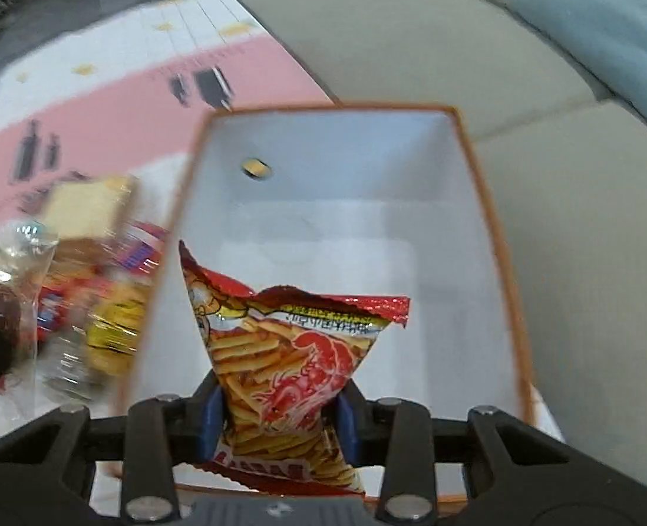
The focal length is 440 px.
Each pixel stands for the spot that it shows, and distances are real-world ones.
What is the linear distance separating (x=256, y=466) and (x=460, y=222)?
27.7cm

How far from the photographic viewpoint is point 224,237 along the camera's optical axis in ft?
1.33

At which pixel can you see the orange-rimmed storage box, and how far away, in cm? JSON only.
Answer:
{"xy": [494, 244], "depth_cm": 26.6}

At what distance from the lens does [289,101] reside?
1.811 feet

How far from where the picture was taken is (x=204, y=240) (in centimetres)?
34.3

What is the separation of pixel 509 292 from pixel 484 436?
0.18 meters

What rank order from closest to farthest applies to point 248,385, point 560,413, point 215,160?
1. point 248,385
2. point 560,413
3. point 215,160

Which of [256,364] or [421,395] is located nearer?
[256,364]

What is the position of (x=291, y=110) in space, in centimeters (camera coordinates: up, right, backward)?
(12.4, -2.5, -34.6)

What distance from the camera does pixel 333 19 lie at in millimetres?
712

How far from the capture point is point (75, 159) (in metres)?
0.52

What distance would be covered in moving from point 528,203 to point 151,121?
0.48 m

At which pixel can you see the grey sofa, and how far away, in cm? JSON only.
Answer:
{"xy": [405, 32], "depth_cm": 66.2}

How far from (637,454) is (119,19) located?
1189 mm

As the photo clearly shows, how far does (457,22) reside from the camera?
0.68 meters

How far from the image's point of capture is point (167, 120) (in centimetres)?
55.0

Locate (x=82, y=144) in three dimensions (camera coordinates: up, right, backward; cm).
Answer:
(16.9, -33.4, -53.8)

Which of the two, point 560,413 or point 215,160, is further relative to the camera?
point 215,160

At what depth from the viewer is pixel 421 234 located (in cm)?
40.1
